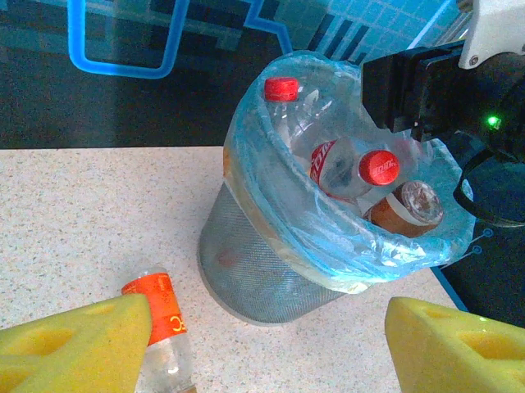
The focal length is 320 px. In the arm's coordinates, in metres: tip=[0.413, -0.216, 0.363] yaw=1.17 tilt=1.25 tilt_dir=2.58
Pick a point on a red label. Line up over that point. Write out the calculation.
Red label: pixel (320, 155)
Spot straight below the gripper: below the picture
Gap right in the picture: about 0.112 m
Gap up in the picture: about 0.235 m
Picture right, in the arm's axes = (cos(yaw), sin(yaw)) = (cos(1.17), sin(1.17)) = (0.390, 0.921)
Picture up, in the arm's axes = (-sin(yaw), cos(yaw)) = (-0.921, 0.390)
Move = gap right * picture right + gap up * picture up = 0.112 * (0.390, 0.921) + 0.235 * (-0.921, 0.390) = (-0.173, 0.195) m
New position = tip + move = (0.413, -0.216) + (-0.173, 0.195) = (0.240, -0.021) m
Length of the move = sqrt((-0.173)^2 + 0.195^2) = 0.261 m
Lined up before the move (within 0.02 m)? 0.261 >= 0.02, so no
